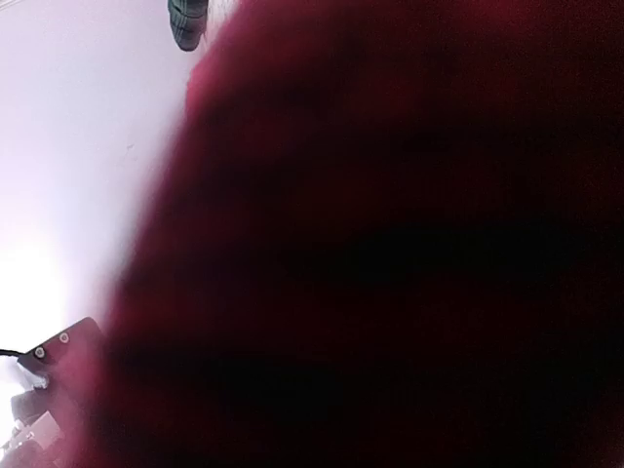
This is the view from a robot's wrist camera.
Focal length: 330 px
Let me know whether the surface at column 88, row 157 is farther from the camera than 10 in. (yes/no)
yes
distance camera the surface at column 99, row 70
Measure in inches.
21.6 in
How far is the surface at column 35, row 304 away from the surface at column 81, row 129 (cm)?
45.9 cm
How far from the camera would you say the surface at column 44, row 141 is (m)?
0.543 m
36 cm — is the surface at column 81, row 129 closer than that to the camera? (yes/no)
no
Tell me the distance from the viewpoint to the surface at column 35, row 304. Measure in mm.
626 mm
